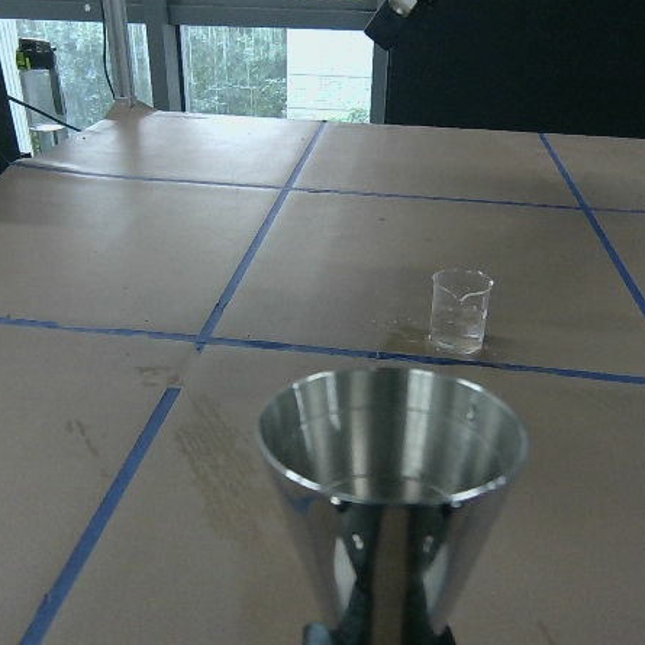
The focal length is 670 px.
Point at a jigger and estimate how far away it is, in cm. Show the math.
Position in the image: (373, 522)
Edge pixels: (283, 506), (499, 506)
Size in the image = 499 - 283 = 216 px
Real size ≈ 6.5 cm
Distance from the camera = focal length × real size / size in the image = 670 × 6.5 / 216 = 20.2 cm
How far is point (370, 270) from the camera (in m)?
0.70
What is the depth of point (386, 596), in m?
0.20
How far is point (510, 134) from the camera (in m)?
1.22
